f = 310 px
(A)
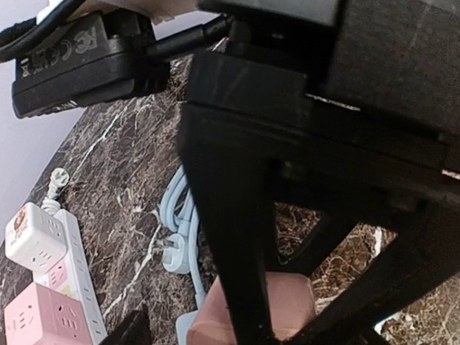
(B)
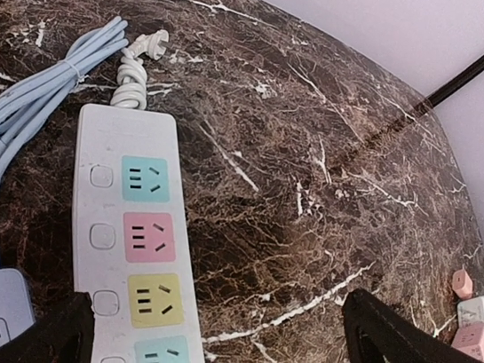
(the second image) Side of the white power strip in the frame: left.
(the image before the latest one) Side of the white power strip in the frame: left.
